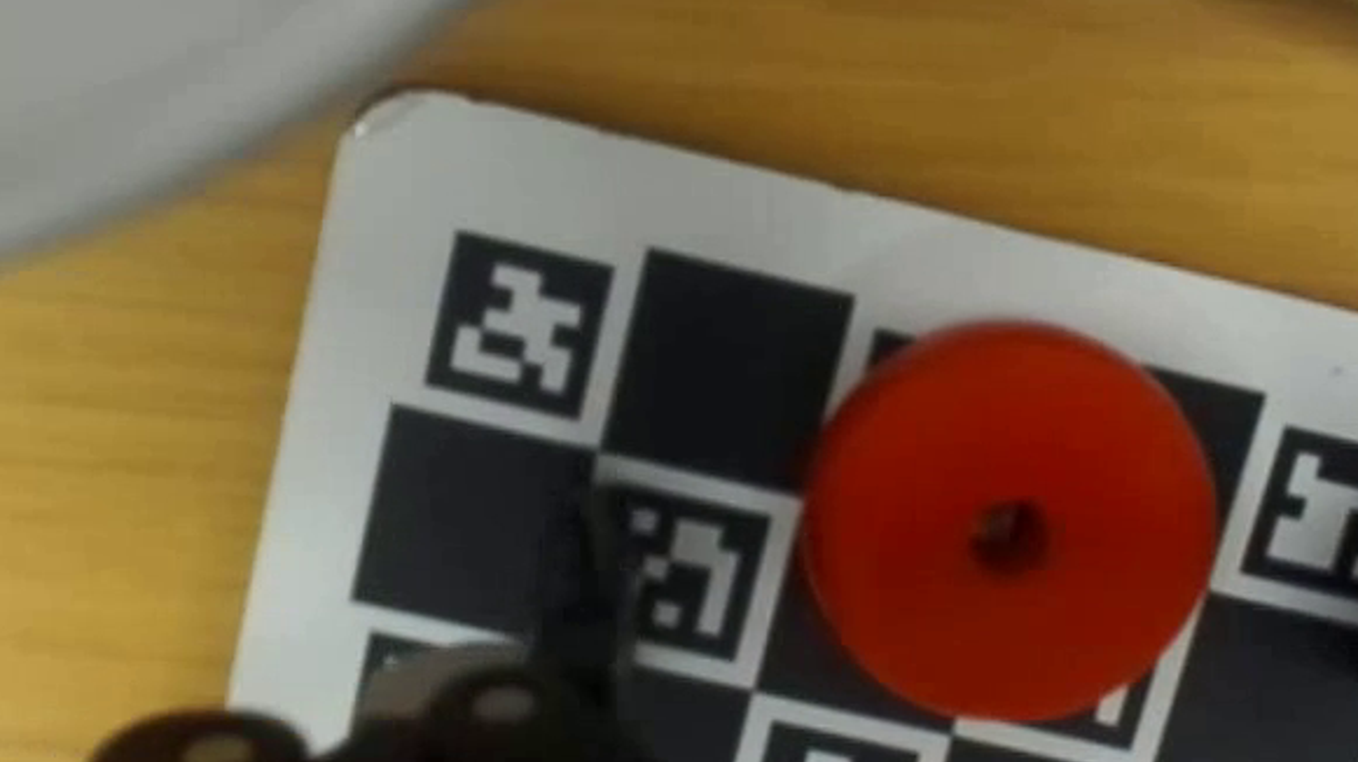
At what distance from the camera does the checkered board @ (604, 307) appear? ~16.1 centimetres
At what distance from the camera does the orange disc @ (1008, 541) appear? ~16.1 centimetres
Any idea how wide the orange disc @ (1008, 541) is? ~3.7 centimetres
